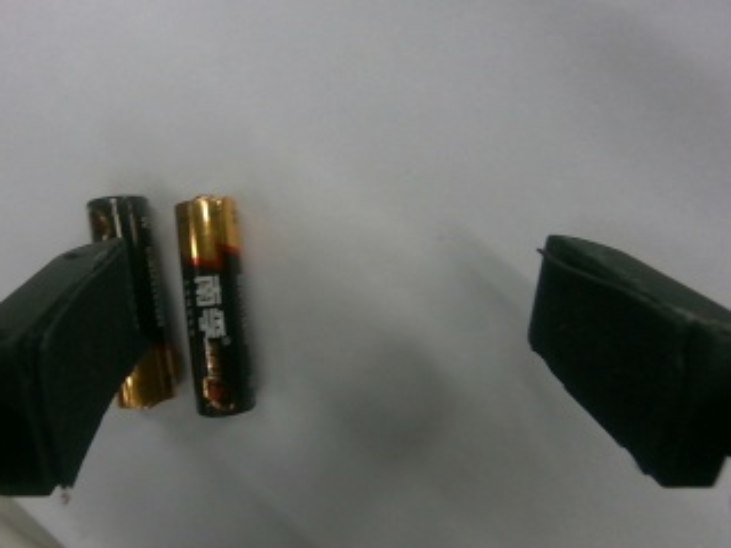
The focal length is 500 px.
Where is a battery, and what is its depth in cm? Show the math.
Position in the image: (206, 227)
Opposite edges: (204, 196), (226, 414)
Size in the image = √((226 − 204)² + (414 − 196)²) = 219 px
Real size ≈ 5.1 cm
Distance = focal length × real size / size in the image = 500 × 5.1 / 219 = 11.6 cm
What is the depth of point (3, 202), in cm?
13.3
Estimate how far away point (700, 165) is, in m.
0.109
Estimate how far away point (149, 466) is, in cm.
13.1
